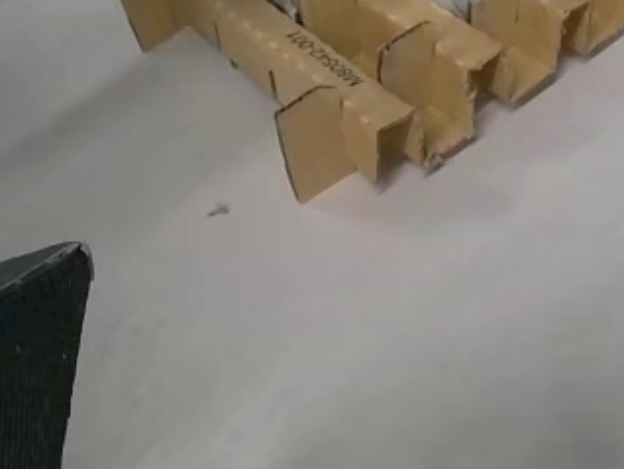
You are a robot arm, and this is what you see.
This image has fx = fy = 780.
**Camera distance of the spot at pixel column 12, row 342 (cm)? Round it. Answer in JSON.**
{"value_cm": 7}

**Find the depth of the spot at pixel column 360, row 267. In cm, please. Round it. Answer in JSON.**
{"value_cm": 28}

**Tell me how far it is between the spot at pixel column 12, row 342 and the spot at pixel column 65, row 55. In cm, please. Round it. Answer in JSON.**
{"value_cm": 33}

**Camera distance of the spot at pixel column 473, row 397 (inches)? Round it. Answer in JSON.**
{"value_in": 9}

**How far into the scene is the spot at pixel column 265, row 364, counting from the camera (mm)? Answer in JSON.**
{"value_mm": 259}

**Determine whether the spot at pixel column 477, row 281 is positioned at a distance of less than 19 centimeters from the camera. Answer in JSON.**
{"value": false}

